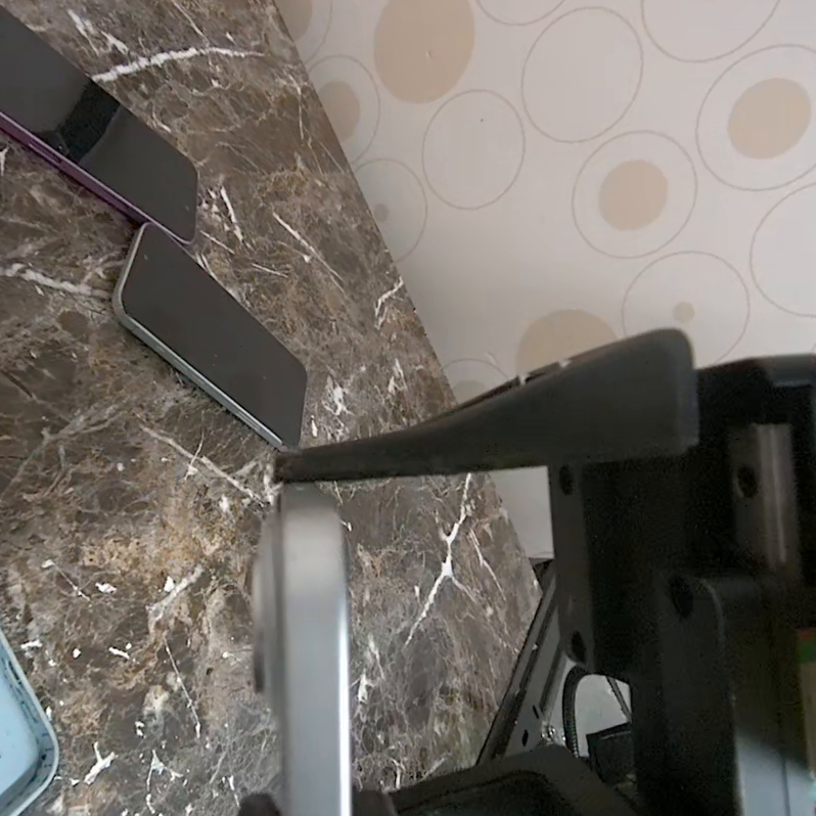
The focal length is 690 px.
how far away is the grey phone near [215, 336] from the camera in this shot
I'd estimate 40.6 centimetres.
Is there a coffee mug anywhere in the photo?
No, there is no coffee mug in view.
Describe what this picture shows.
A black robotic gripper is close to a silver-edged device above a brown marbled surface, with two dark-screened phones, part of a light blue object and a patterned background also in view.
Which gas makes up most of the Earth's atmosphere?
Nitrogen makes up most of the Earth's atmosphere.
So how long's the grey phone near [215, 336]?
I'd say 14.5 centimetres.
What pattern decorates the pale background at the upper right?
It has outlined circles and solid beige dots.
